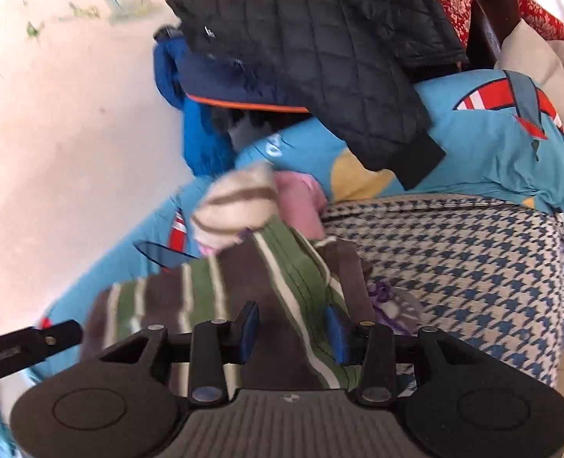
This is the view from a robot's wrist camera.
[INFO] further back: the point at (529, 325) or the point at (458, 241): point at (458, 241)
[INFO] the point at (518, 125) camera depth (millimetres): 222
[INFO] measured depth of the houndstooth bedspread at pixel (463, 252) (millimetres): 256
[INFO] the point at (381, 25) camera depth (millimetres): 281
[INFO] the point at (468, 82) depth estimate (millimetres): 253
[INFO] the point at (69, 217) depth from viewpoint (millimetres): 432
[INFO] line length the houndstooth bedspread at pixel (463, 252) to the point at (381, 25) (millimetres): 289
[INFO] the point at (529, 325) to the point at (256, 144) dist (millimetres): 520
